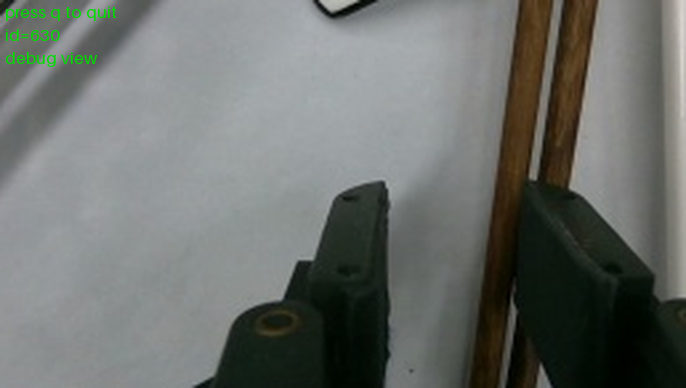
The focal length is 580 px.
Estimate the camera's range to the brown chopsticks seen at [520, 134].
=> ~3.9 inches
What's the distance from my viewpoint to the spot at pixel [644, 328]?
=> ~2.7 inches
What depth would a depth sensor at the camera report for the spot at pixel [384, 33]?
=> ~4.9 inches
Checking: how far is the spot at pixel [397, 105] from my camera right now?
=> ~4.9 inches
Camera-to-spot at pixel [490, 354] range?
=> ~4.6 inches
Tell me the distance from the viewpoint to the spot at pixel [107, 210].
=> ~4.9 inches
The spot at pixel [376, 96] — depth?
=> ~4.9 inches
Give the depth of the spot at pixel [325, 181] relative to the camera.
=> ~4.9 inches
